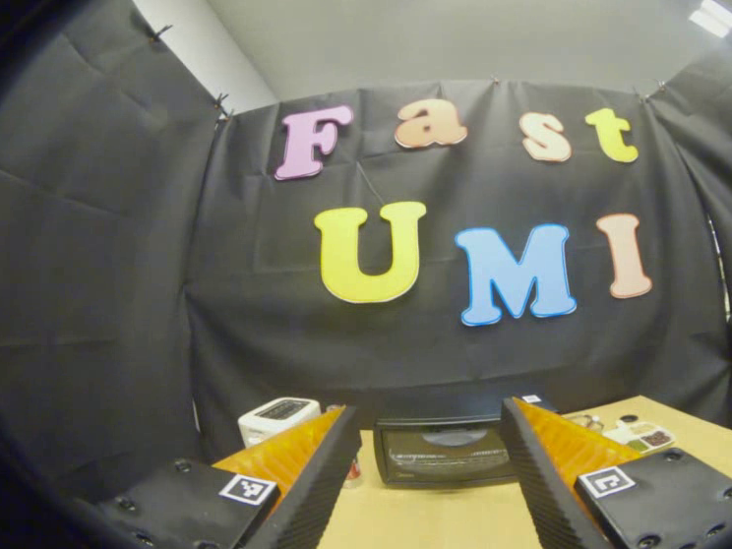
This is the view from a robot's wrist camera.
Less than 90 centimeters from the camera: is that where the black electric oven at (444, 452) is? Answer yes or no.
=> yes
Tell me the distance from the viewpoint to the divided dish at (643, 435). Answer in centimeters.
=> Looks like 42.9 centimeters.
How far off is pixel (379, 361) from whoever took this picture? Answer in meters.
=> About 0.892 meters from the camera.
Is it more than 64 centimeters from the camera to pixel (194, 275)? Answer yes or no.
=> yes
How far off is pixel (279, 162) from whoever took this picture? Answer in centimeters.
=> It's about 111.3 centimeters away.
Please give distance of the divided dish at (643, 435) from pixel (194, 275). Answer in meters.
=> They're about 1.469 meters apart.
